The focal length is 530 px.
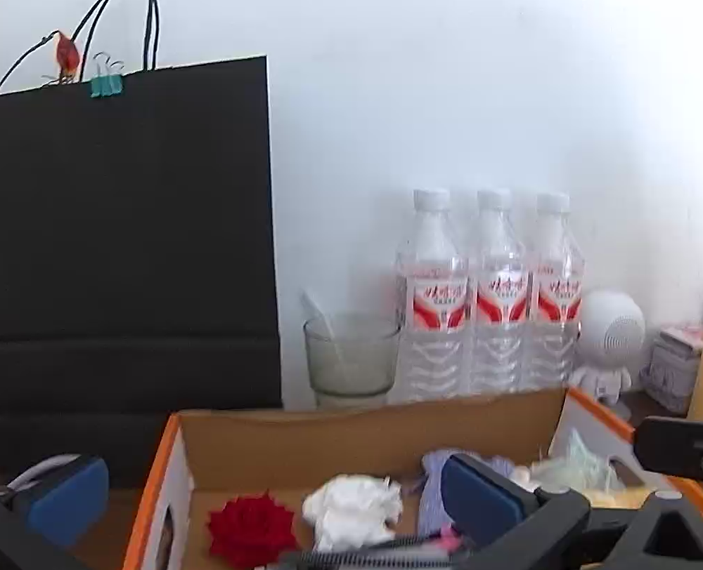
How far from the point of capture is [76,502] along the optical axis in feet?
0.333

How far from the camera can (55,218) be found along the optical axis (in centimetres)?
33.8

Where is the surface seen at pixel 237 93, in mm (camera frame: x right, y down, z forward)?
(-74, -131, 335)

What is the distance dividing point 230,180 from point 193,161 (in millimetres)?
29

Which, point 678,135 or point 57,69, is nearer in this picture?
point 57,69

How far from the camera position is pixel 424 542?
11.27 inches

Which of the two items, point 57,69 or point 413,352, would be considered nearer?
point 57,69

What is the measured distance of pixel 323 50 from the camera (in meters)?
0.446

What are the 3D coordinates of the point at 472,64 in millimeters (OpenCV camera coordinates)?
(122, -213, 469)

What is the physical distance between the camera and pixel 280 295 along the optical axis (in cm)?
48.6

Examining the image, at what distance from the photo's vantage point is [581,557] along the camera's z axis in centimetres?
8.1

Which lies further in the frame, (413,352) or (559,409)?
(413,352)

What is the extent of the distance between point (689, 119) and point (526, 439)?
0.436 meters

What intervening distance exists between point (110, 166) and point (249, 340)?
6.37 inches

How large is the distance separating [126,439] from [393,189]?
0.320 metres

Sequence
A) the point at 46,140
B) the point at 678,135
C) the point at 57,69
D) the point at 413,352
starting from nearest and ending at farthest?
the point at 46,140 < the point at 57,69 < the point at 413,352 < the point at 678,135

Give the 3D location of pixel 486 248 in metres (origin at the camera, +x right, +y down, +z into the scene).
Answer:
(0.122, -0.034, 0.466)

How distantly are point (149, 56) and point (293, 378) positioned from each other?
1.091 ft

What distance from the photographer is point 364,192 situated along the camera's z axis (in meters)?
0.479

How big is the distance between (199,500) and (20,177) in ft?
0.926

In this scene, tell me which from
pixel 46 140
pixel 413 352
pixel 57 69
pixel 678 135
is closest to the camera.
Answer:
pixel 46 140

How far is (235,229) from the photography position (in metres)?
0.353

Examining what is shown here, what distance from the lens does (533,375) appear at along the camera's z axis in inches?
19.17
